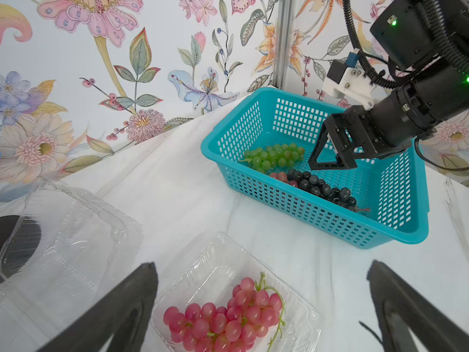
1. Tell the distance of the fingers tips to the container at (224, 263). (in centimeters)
27.2
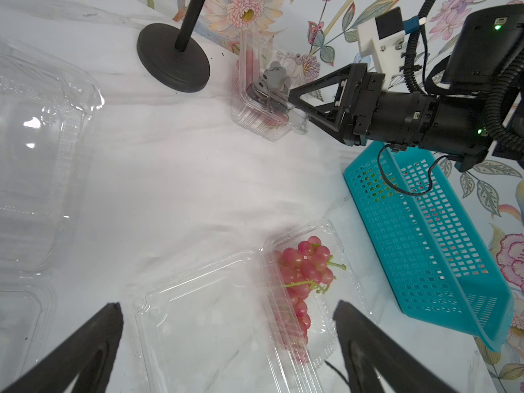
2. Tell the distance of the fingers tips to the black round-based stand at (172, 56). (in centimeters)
32.9
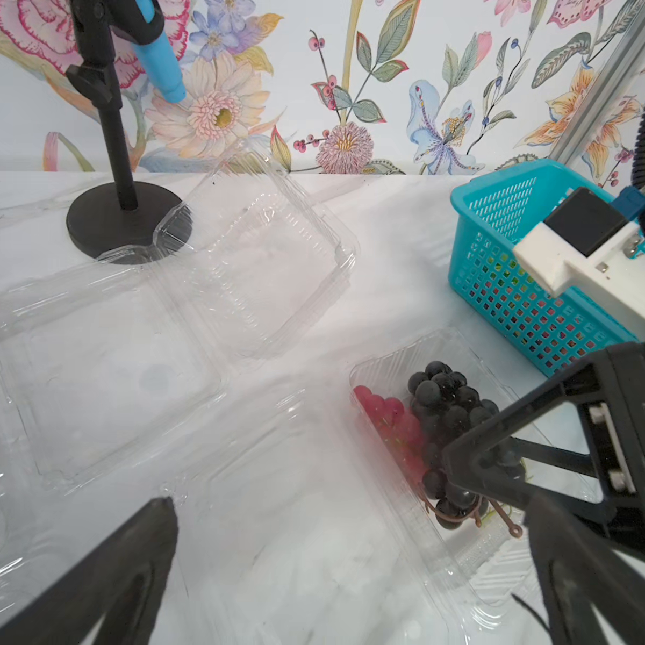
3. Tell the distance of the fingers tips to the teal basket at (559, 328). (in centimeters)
31.5
